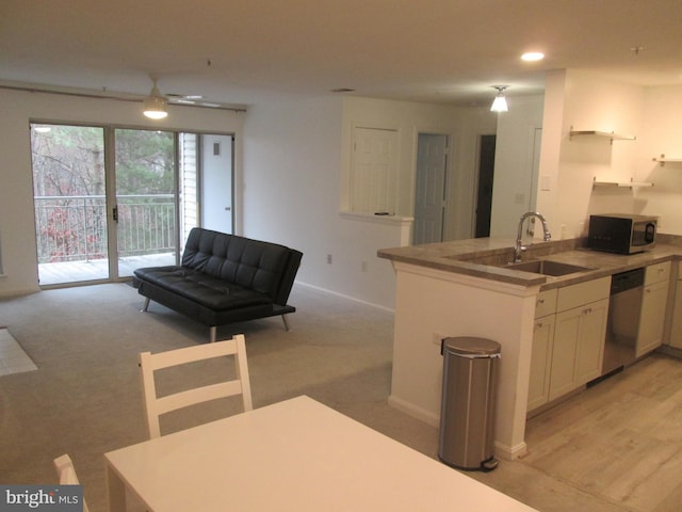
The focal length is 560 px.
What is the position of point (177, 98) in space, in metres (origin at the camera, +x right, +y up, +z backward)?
(-1.99, 1.92, -6.87)

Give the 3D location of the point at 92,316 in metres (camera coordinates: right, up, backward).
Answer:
(-2.47, -0.60, -5.60)

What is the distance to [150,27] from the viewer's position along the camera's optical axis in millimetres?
3340

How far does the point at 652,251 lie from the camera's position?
15.9ft

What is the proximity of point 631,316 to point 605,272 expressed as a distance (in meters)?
0.67

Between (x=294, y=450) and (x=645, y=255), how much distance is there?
3.99m

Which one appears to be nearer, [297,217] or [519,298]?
[519,298]

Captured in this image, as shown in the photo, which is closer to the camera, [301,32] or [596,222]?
[301,32]

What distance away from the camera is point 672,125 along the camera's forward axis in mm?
5113

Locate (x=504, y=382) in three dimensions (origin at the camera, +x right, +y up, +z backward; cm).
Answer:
(89, -69, -307)

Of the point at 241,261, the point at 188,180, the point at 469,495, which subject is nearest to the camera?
the point at 469,495

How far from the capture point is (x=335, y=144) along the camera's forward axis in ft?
21.3

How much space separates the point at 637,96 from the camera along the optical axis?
5.20m

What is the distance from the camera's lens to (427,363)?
346 centimetres

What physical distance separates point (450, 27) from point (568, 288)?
5.62 ft

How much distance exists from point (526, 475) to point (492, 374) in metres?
0.54

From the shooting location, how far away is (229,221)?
8.15 m

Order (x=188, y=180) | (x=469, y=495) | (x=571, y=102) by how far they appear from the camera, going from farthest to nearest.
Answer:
(x=188, y=180) > (x=571, y=102) > (x=469, y=495)

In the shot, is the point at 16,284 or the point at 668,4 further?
the point at 16,284

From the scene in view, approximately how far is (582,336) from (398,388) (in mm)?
1277

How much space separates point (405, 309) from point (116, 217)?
4815 millimetres

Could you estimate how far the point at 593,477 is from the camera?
2.92m

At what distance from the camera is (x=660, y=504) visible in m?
2.71
